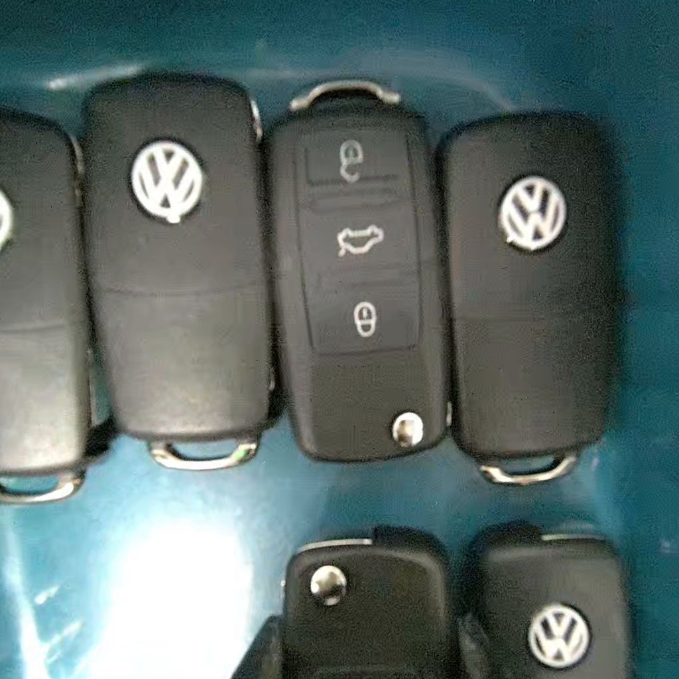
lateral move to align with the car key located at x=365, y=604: left by 0.4 cm
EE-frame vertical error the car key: up by 2.1 cm
